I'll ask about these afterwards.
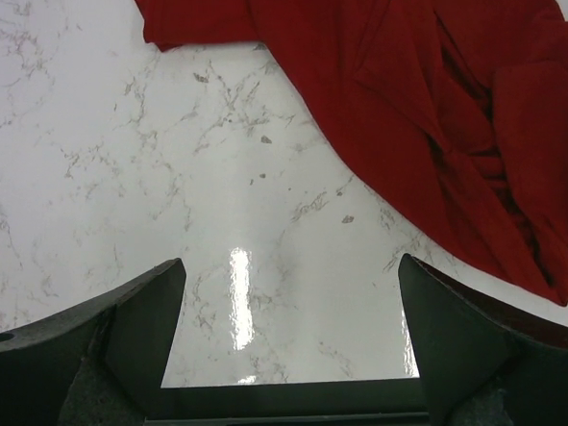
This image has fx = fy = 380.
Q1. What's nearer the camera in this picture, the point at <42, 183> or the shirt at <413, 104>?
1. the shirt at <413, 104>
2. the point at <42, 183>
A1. 1

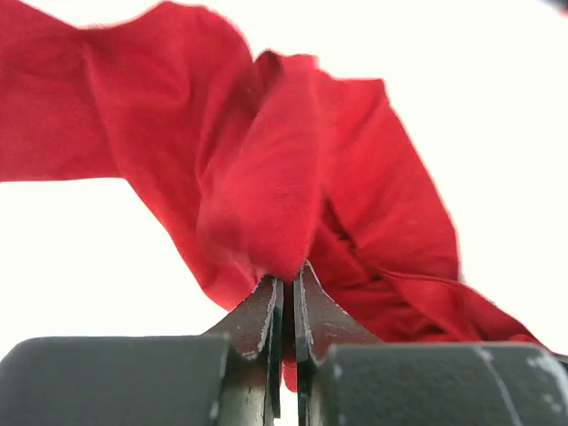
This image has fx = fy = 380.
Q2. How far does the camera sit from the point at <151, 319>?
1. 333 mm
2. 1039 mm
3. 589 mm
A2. 1

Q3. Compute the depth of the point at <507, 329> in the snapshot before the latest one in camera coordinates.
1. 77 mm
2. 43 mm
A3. 1

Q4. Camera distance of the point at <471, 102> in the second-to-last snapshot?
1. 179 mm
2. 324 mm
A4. 2

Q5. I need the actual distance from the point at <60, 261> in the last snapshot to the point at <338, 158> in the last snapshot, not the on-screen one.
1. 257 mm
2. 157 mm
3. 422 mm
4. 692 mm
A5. 1

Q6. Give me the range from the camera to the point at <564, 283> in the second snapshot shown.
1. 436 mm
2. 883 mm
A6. 1

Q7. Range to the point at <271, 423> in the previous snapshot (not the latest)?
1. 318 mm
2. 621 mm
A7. 1

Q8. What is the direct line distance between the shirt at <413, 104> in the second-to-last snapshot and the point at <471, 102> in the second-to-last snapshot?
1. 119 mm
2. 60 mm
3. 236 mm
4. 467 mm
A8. 2

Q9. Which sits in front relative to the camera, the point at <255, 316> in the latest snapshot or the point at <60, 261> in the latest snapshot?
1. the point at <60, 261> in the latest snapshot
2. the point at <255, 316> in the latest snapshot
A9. 2

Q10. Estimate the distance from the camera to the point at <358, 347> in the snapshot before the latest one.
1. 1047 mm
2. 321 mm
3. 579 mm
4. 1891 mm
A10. 2

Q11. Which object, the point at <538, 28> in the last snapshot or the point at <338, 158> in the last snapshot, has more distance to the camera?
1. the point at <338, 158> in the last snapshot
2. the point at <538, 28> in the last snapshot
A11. 2

